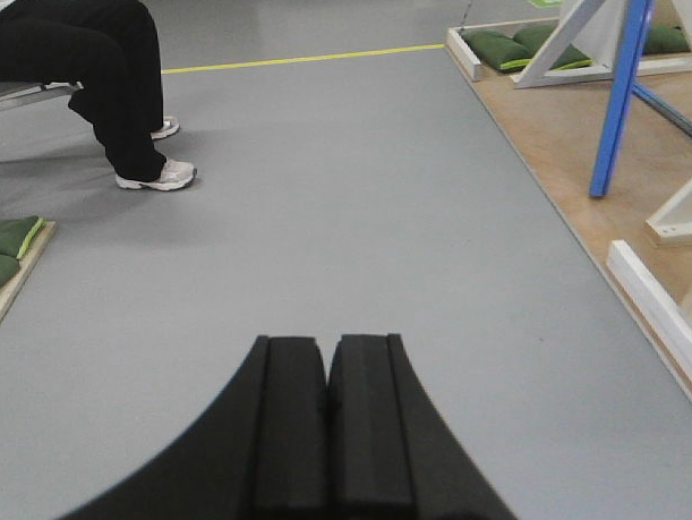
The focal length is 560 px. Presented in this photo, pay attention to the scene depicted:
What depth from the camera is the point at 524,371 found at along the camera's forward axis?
3.999 ft

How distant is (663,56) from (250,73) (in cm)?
189.5

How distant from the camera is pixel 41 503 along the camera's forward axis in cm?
105.1

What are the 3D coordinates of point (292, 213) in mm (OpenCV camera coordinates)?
(-168, -147, 1759)

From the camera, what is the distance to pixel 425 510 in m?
0.092

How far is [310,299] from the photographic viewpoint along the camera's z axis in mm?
1438

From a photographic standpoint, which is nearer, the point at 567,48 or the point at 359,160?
the point at 359,160

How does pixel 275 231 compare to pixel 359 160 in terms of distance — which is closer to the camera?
pixel 275 231

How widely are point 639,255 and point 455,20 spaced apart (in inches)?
87.37

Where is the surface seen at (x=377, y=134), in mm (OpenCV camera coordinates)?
(123, -486, 2144)

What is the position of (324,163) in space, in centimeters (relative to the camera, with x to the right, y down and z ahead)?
(-7.7, -34.6, 199.4)

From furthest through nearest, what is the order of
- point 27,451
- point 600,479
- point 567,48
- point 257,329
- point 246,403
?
point 567,48 > point 257,329 > point 27,451 > point 600,479 > point 246,403

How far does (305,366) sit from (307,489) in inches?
1.65

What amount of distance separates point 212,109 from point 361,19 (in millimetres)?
1385

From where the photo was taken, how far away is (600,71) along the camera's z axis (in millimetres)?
2324

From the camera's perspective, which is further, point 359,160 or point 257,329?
point 359,160

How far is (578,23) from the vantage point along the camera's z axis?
217.9 centimetres

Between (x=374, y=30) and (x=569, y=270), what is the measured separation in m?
2.221

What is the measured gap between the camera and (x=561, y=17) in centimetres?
269.4

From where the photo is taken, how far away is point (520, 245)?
1556 mm

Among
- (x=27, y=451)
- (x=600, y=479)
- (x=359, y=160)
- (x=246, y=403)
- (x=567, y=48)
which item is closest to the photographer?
(x=246, y=403)

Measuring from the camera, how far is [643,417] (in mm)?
1115

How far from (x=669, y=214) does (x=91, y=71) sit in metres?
1.633
